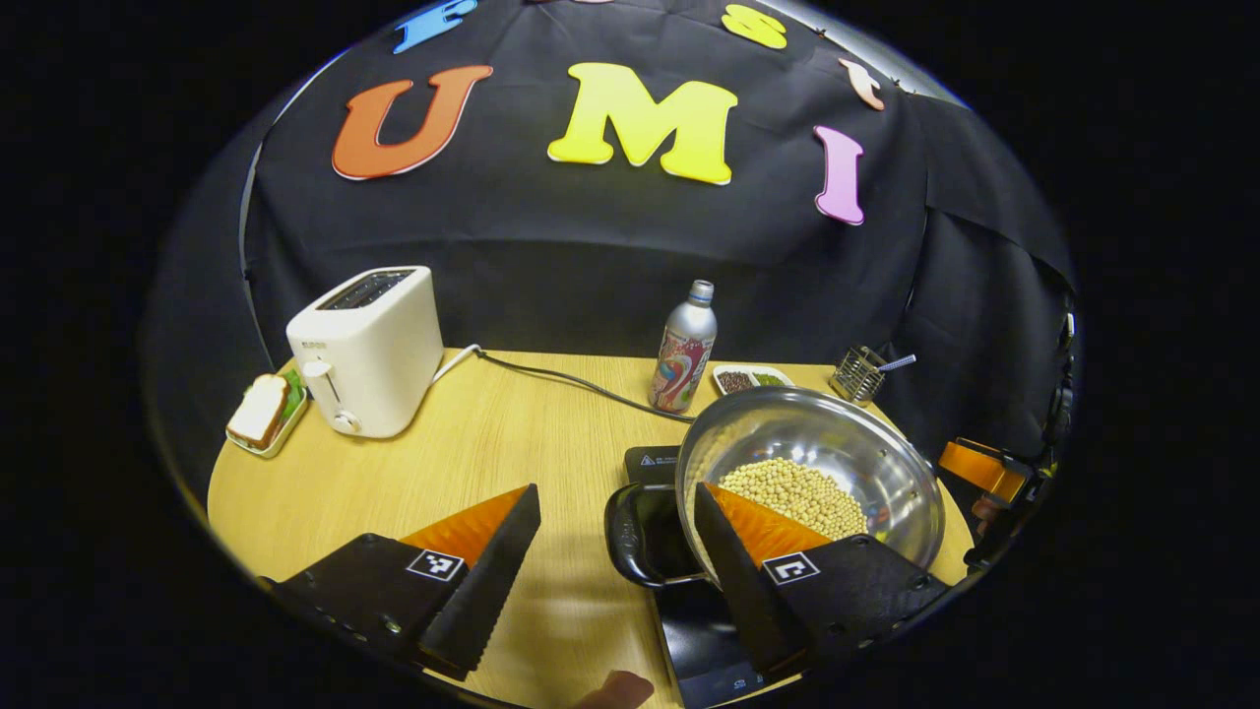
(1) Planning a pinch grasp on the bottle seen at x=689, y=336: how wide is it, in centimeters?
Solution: 5.2 cm, roughly.
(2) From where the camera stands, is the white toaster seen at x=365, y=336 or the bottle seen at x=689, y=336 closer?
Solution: Closer: the white toaster
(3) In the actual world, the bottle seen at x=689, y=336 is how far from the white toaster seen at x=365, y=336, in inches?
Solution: approx 11.4 in
